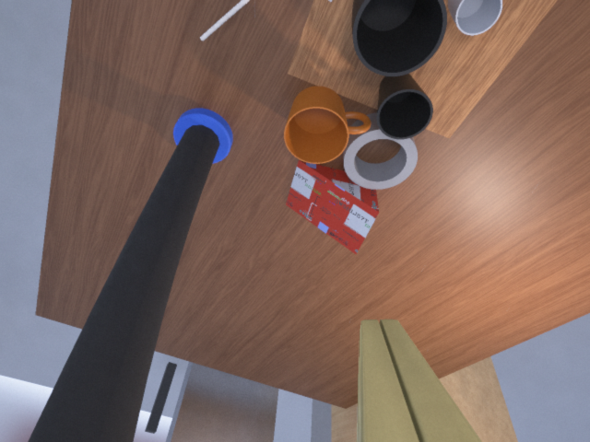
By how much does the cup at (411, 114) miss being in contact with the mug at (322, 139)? about 1.7 cm
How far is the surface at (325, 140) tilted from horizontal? about 86°
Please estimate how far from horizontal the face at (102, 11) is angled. about 0°
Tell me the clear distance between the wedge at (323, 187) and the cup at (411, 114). about 12.3 cm
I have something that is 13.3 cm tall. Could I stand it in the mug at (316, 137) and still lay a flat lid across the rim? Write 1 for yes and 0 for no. 0
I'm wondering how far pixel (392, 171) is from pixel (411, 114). about 10.3 cm
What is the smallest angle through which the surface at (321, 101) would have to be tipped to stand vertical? about 3°
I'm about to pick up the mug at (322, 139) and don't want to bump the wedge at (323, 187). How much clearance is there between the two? about 5.4 cm
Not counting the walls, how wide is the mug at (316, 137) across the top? about 8.3 cm
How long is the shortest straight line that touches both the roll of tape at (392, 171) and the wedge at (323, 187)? about 1.1 cm
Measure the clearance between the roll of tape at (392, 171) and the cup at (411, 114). about 0.9 cm
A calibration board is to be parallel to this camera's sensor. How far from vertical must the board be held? about 46°
